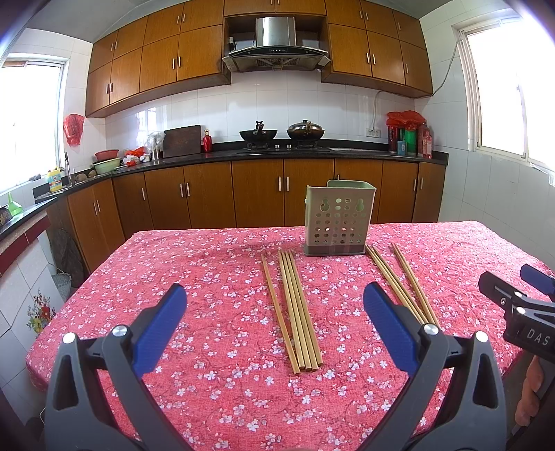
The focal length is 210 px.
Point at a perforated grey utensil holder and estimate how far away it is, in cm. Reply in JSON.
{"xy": [338, 213], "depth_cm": 37.8}
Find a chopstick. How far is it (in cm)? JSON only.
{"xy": [269, 279], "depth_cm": 34.0}
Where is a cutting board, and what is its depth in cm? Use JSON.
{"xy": [182, 141], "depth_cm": 179.1}
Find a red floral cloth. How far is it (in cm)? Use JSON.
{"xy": [224, 382], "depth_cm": 17.1}
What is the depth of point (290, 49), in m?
1.204
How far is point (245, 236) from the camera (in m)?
0.493
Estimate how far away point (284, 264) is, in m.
0.378
